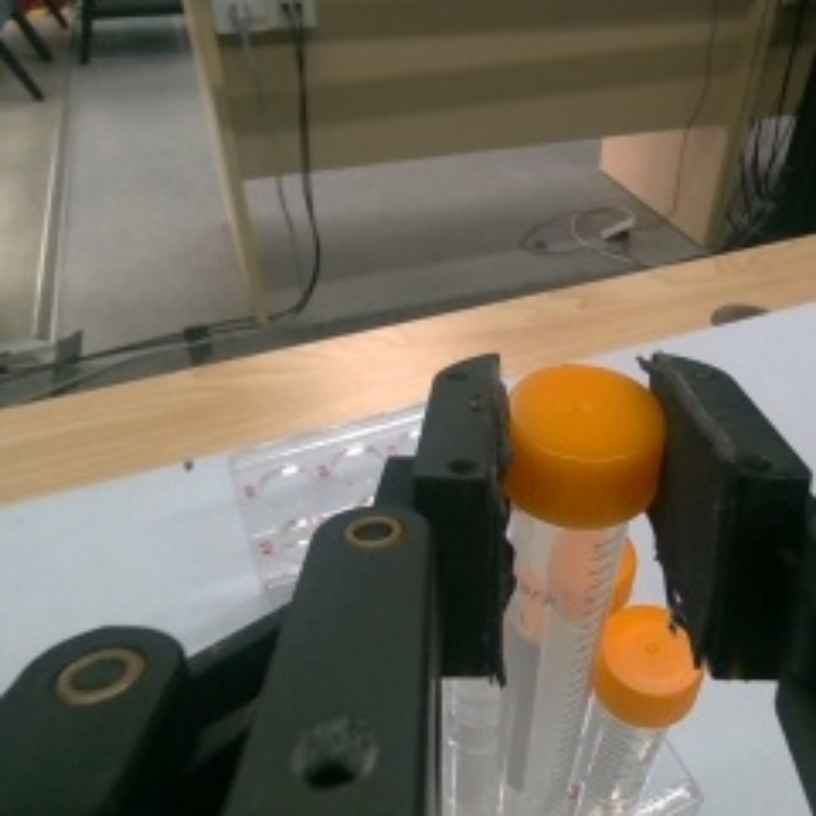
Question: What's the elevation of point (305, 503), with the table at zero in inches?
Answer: 2.7 inches

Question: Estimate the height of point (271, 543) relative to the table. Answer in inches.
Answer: 2.7 inches

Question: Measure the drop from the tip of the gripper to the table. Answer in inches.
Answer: 6.7 inches

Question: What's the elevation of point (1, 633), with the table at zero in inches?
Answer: 0.0 inches

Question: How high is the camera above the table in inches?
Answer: 9.6 inches

